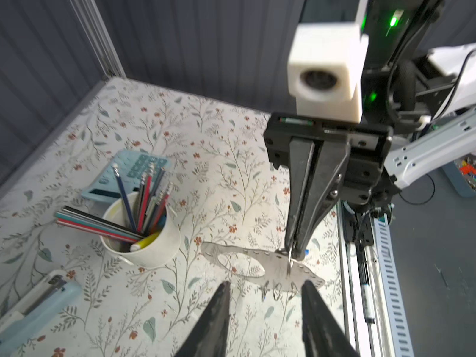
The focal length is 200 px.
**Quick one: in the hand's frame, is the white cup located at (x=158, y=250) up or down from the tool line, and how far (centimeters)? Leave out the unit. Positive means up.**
-16

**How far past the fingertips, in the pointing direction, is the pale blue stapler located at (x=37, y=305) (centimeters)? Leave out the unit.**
14

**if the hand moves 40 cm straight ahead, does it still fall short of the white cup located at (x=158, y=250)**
no

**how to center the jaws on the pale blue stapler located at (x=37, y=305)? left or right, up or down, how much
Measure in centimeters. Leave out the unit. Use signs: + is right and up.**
[-35, -21]

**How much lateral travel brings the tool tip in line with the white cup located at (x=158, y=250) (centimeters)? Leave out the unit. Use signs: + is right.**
-17

